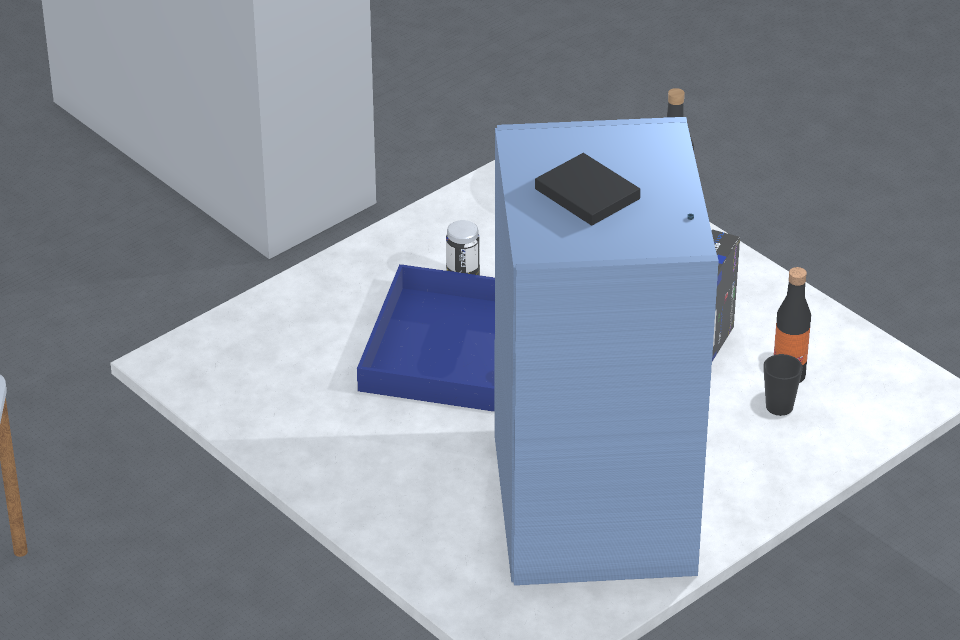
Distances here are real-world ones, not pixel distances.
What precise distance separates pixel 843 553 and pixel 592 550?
1240mm

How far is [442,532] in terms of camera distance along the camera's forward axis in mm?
4689

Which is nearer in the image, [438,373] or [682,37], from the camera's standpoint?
[438,373]

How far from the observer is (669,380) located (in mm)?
4336

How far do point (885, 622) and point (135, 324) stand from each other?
1820mm

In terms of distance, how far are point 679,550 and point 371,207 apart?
85.83 inches

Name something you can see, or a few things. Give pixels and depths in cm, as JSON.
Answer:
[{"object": "bin", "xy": [434, 340], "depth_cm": 507.7}, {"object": "box", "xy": [587, 189], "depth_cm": 429.9}]

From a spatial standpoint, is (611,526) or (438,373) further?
(438,373)

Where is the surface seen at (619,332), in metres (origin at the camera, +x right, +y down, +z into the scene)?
(0.212, 0.019, 4.268)

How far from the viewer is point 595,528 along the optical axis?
178.08 inches

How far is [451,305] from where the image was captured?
5.156 m

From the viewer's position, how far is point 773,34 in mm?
7138

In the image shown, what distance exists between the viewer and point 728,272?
4969 millimetres

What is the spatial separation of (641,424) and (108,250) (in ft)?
7.730

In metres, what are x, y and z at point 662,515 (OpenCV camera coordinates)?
(0.294, 0.315, 4.516)

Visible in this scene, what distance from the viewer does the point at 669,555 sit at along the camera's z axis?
4.573 m

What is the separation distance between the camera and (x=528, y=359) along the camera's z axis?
4289mm

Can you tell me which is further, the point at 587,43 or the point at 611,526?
the point at 587,43
